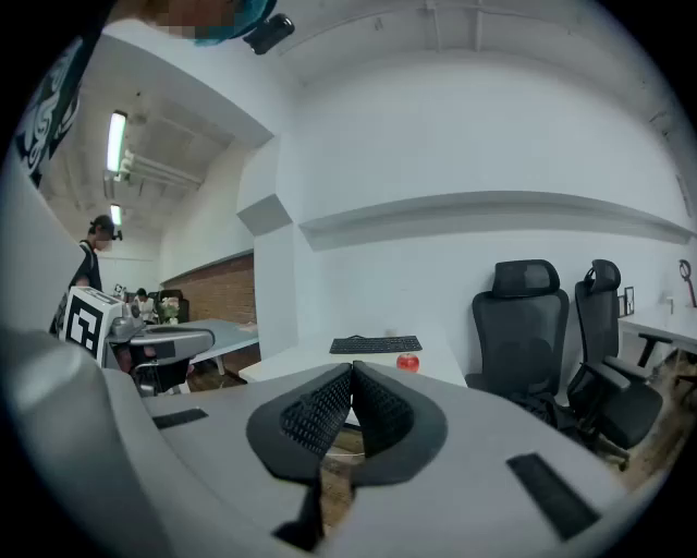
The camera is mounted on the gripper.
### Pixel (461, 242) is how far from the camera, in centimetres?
79.5 centimetres.

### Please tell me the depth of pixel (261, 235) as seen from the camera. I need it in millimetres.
1179 millimetres.

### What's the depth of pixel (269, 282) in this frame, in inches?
44.5 inches.

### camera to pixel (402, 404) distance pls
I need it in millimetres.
60 millimetres.

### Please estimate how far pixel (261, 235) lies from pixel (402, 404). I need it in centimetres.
139.3 centimetres.

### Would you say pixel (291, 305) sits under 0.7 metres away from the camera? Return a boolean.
False

